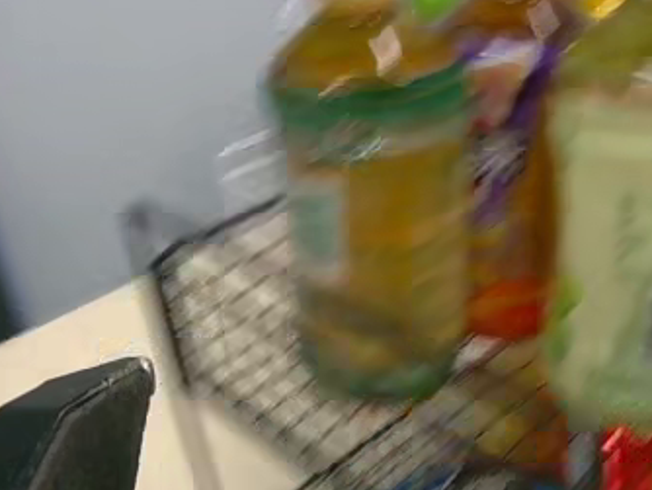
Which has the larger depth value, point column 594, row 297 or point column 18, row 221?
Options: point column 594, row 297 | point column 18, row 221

point column 18, row 221

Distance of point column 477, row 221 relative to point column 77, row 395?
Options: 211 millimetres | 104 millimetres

211 millimetres

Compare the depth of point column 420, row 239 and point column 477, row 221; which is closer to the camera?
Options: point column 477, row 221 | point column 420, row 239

point column 420, row 239

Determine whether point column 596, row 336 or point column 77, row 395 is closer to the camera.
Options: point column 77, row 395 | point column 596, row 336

point column 77, row 395

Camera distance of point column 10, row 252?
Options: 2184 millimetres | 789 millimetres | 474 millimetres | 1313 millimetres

789 millimetres

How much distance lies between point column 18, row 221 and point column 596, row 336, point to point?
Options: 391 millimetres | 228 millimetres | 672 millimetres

672 millimetres

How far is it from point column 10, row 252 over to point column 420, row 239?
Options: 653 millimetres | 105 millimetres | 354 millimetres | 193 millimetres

653 millimetres

